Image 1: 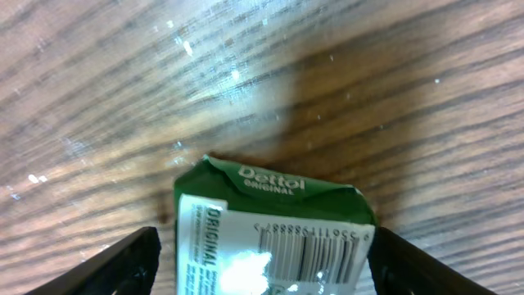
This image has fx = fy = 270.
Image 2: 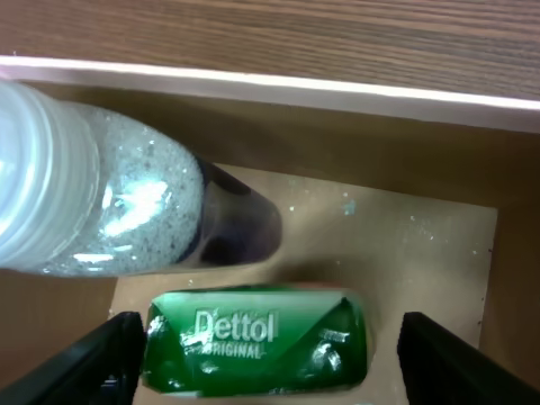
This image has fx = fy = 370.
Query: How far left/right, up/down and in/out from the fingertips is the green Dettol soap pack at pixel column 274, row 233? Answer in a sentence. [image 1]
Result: Getting the fingertips onto the green Dettol soap pack at pixel column 274, row 233 requires moving 0.4cm right, 1.8cm up and 1.5cm back.
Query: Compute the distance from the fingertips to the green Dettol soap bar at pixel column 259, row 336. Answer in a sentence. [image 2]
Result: The straight-line distance between the gripper tips and the green Dettol soap bar at pixel column 259, row 336 is 0.8cm.
